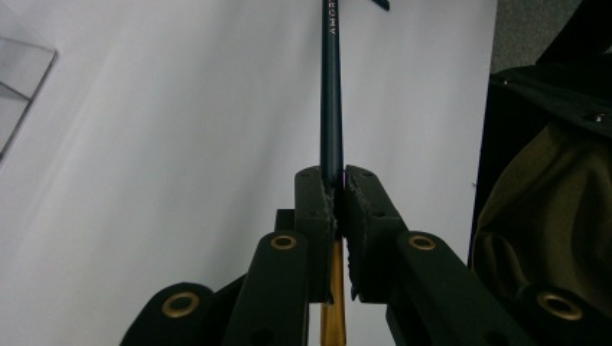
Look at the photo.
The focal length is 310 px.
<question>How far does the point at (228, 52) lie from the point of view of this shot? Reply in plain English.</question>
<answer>Close to 22.6 cm.</answer>
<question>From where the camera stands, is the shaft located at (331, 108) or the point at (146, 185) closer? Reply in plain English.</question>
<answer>Looks like the shaft located at (331, 108).</answer>
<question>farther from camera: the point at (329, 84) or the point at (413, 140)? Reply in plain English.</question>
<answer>the point at (413, 140)</answer>
